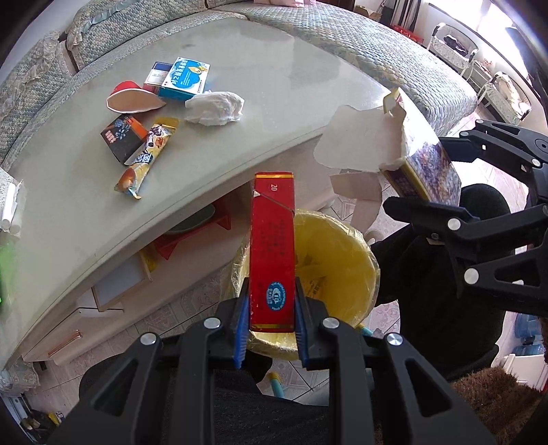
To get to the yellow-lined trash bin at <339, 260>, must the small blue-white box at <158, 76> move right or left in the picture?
right
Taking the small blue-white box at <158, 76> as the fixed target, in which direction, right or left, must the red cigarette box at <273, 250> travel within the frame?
left
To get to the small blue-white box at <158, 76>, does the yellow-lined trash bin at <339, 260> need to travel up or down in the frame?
up
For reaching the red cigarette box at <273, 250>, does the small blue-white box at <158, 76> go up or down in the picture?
down
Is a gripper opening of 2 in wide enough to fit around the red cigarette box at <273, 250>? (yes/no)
yes
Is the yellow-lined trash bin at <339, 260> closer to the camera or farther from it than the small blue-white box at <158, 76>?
farther
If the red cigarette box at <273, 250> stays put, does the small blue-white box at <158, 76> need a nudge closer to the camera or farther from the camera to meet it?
closer
